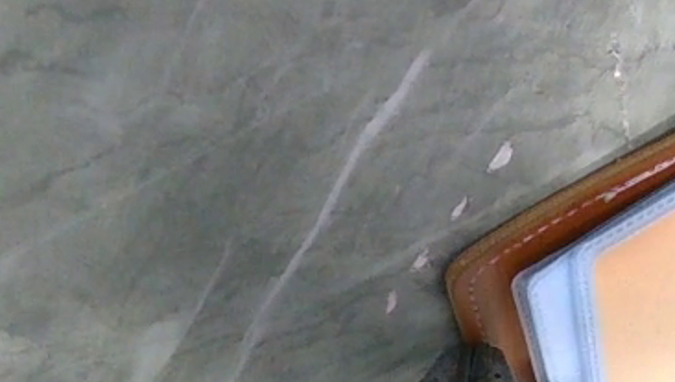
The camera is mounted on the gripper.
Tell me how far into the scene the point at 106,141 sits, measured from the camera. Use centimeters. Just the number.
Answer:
9.5
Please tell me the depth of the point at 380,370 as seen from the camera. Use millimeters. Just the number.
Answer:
140
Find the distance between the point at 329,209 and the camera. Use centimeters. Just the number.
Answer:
11.3
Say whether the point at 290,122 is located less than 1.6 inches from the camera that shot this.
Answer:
No
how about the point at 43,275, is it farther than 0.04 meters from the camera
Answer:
Yes
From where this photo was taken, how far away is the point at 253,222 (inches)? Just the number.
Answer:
4.3
